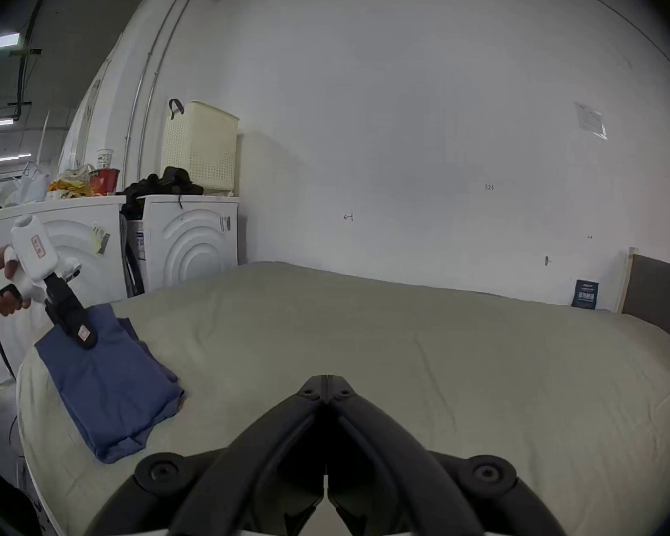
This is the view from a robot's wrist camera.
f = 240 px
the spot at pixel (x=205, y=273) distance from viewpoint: 1016 mm.
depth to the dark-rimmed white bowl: Can't see any dark-rimmed white bowl.
